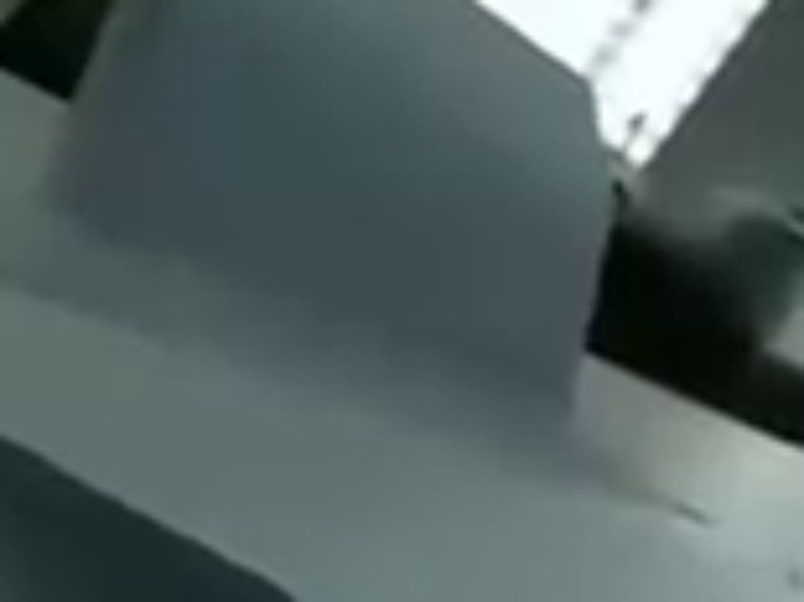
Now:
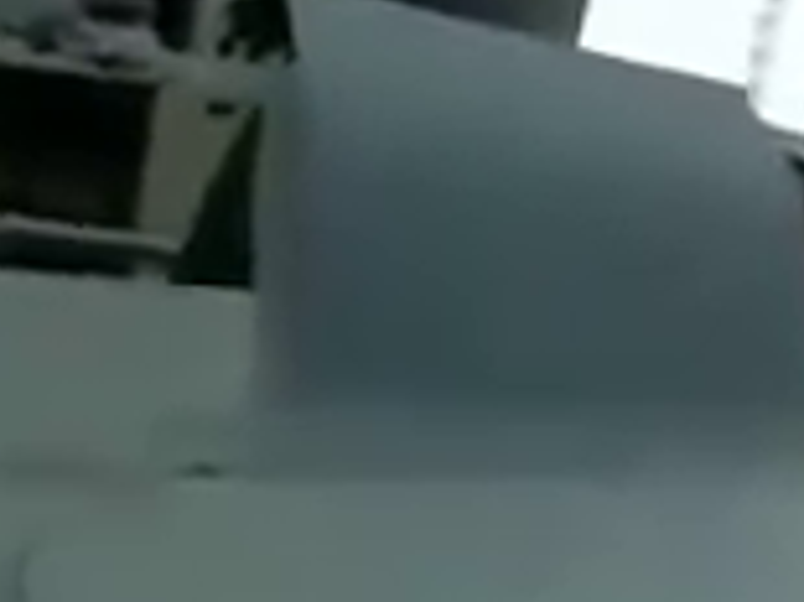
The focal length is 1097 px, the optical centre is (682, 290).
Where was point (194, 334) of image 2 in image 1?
[0, 121]
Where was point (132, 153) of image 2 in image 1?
out of view
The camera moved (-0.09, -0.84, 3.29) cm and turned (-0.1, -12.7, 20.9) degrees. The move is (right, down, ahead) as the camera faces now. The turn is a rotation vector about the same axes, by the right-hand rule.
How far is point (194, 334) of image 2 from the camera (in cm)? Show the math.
Same point in image 1: (0, 121)
Lens distortion: too large to triangulate
Estimated depth ~ 79.1 cm
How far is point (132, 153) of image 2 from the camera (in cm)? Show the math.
Same point in image 1: out of view, so can't triangulate
Estimated depth ~ 310.7 cm
